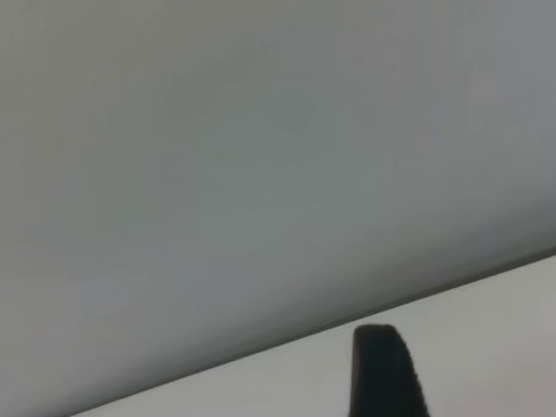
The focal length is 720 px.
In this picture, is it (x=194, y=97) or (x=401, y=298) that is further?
(x=401, y=298)

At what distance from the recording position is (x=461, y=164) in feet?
1.96

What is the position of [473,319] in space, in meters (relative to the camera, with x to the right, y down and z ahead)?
(0.169, 0.097, 0.633)

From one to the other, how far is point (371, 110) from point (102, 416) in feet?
1.28

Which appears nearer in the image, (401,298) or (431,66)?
(431,66)

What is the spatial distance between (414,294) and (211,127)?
30.5cm

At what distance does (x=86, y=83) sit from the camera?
470 mm

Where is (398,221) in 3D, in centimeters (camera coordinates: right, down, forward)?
(10.5, 1.2, 63.4)

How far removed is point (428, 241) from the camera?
66.0 centimetres

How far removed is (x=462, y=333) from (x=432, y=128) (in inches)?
7.30

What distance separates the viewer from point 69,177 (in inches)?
20.75

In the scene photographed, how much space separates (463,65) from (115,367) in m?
0.44

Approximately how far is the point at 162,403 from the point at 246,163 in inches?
10.19

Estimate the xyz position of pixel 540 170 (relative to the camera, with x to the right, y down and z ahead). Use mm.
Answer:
(222, -32, 622)

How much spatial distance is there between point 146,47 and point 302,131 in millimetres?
138

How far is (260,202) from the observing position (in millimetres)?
585

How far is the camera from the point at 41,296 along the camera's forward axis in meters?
0.62

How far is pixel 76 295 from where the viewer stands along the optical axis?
24.50 inches

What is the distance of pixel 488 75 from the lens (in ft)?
1.77

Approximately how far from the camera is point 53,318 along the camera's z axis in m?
0.64
